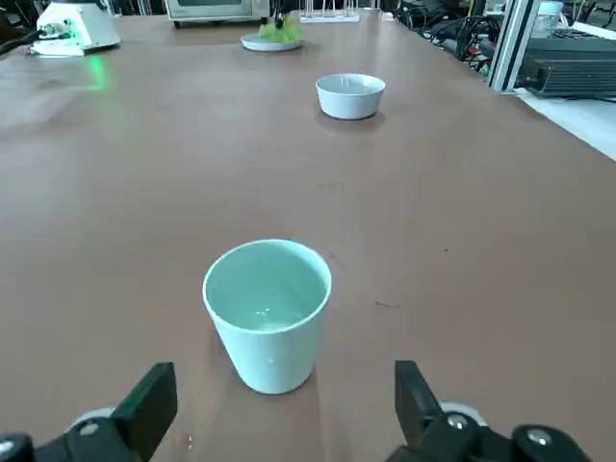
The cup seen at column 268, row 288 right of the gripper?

Nope.

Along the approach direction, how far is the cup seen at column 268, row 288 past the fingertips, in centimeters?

11.7

